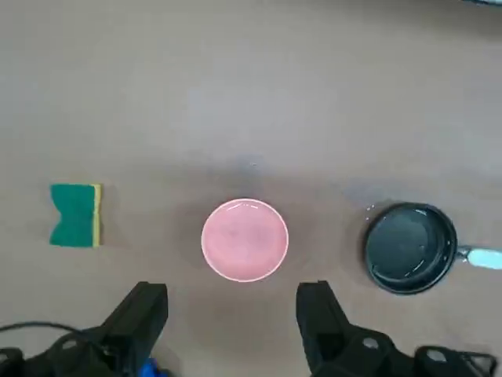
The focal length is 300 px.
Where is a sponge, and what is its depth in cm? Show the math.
Location: (75, 214)
Edge pixels: (75, 246), (76, 184)
Span in pixels = sqrt((76 - 75)**2 + (246 - 184)**2) = 62 px
Real span ~ 10.6 cm
Depth = focal length * real span / span in pixels = 300 * 10.6 / 62 = 51.3 cm
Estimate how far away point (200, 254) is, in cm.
52.3
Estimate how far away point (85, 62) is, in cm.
46.3
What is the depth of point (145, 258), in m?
0.52
